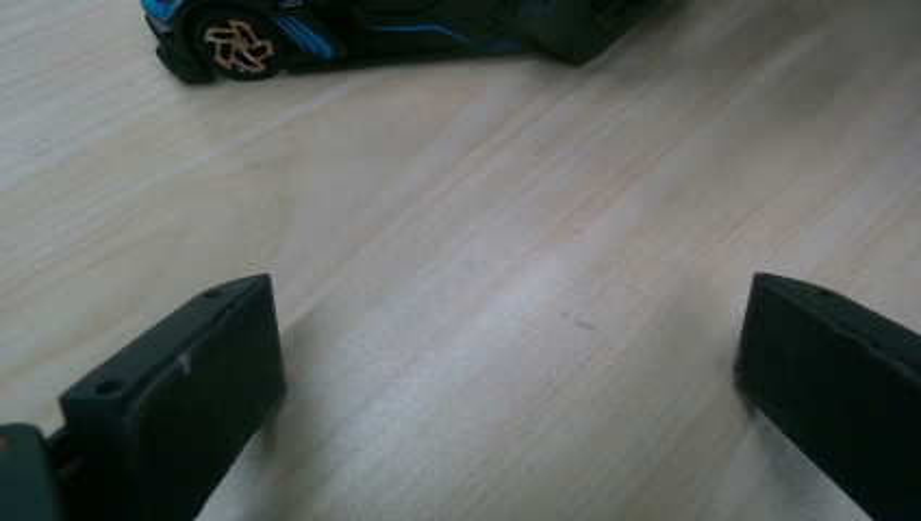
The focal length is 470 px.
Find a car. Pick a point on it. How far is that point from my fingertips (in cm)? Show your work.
Where the fingertips would meet: at (500, 292), depth ≈ 11.4 cm
Car: at (329, 33), depth ≈ 12.7 cm
Ahead = object depth - fingertip depth = 12.7 - 11.4 = 1.3 cm
Right of the fingertips ≈ -4.5 cm
Down from the fingertips ≈ -6.9 cm
Distance = √(ahead² + right² + down²) = √(1.3² + (-4.5)² + (-6.9)²) = 8.3 cm
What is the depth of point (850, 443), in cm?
6.5
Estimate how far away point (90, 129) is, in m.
0.126
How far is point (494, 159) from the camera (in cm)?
12.3
